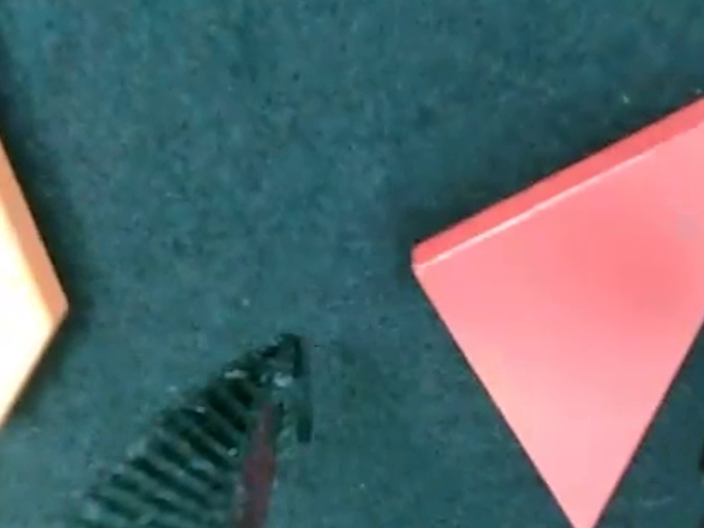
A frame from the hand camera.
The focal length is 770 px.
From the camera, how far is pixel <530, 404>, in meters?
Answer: 0.145
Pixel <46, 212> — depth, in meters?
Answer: 0.135
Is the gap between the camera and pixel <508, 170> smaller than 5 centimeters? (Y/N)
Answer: N.
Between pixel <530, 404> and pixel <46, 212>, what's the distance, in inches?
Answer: 3.7
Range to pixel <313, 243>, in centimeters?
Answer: 13.5
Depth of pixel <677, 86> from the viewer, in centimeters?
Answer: 12.0
